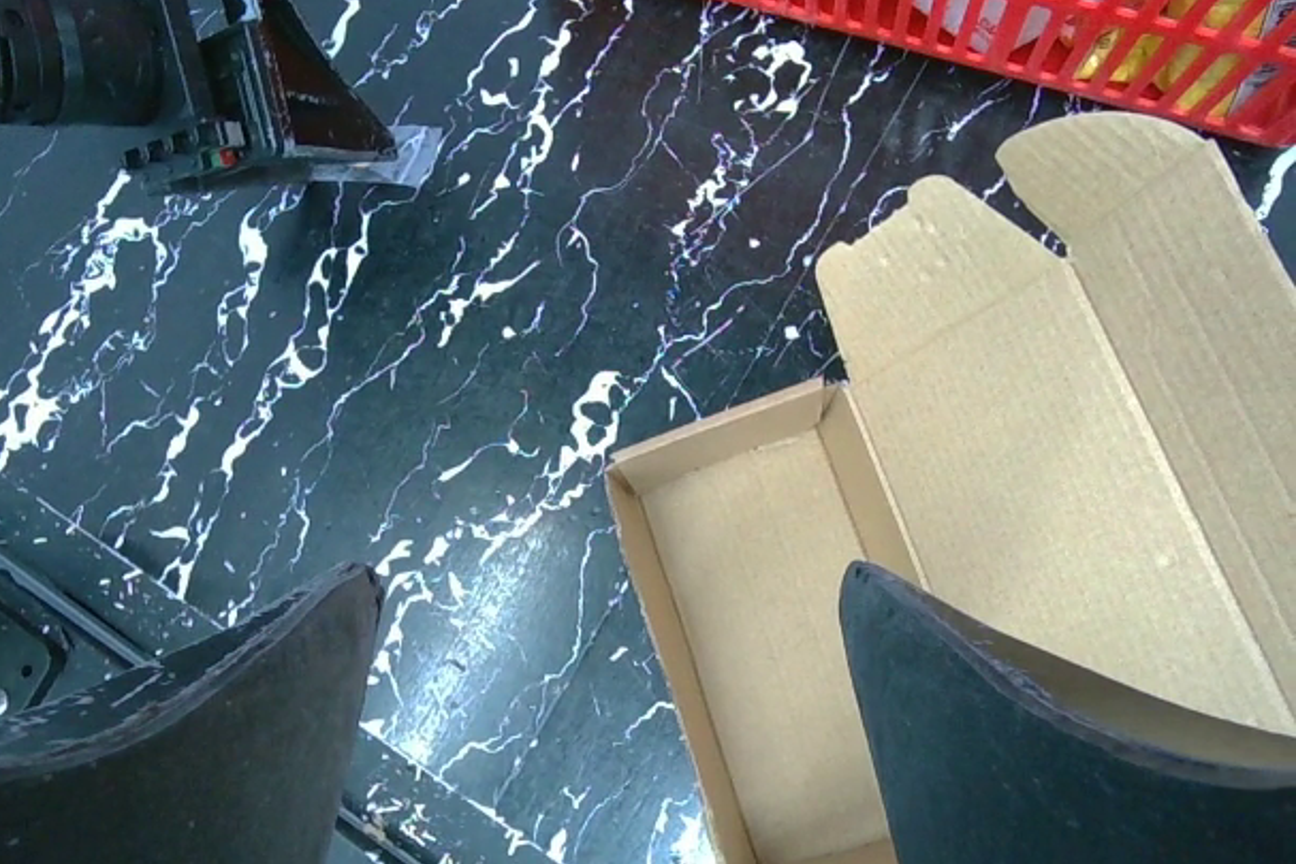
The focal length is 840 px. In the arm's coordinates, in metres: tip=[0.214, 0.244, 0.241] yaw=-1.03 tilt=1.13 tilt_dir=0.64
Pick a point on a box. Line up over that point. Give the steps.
Box: at (1055, 440)
Going straight down, the gripper lands at: (726, 650)
Gap right in the image: about 0.116 m
Gap up in the image: about 0.059 m
Image right, in the arm's axes = (cos(yaw), sin(yaw)) = (cos(-1.03), sin(-1.03)) = (0.515, -0.857)
Image up, in the arm's axes = (-sin(yaw), cos(yaw)) = (0.857, 0.515)
Move = gap right * image right + gap up * image up = 0.116 * (0.515, -0.857) + 0.059 * (0.857, 0.515) = (0.110, -0.069) m
Goal = tip + move = (0.214, 0.244) + (0.110, -0.069) = (0.324, 0.175) m
Length of the move = sqrt(0.110^2 + (-0.069)^2) = 0.130 m
Lined up before the move (within 0.02 m)? 0.130 >= 0.02, so no
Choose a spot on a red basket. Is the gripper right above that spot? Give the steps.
Red basket: at (1241, 97)
Going straight down, the gripper lands at: (726, 650)
Gap right in the image: about 0.222 m
Gap up in the image: about 0.214 m
Image right, in the arm's axes = (cos(yaw), sin(yaw)) = (cos(-1.03), sin(-1.03)) = (0.515, -0.857)
Image up, in the arm's axes = (-sin(yaw), cos(yaw)) = (0.857, 0.515)
Move = gap right * image right + gap up * image up = 0.222 * (0.515, -0.857) + 0.214 * (0.857, 0.515) = (0.298, -0.080) m
Goal = tip + move = (0.214, 0.244) + (0.298, -0.080) = (0.512, 0.164) m
Length of the move = sqrt(0.298^2 + (-0.080)^2) = 0.309 m
Lined up (within 0.02 m)? 0.309 >= 0.02, so no
